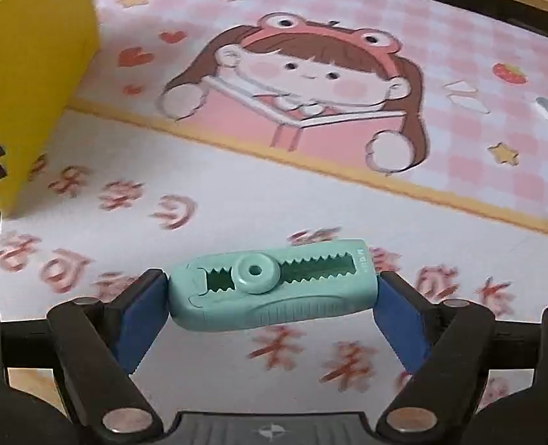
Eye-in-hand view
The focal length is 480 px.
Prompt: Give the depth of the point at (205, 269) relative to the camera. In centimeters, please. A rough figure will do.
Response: 14cm

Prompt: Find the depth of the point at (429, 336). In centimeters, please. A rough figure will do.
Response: 10cm

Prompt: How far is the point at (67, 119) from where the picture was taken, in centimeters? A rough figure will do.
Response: 35cm

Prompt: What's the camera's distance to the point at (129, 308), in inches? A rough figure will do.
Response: 4in

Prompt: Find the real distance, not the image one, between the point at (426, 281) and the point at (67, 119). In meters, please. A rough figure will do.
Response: 0.28m

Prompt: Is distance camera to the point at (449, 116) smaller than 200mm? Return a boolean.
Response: false

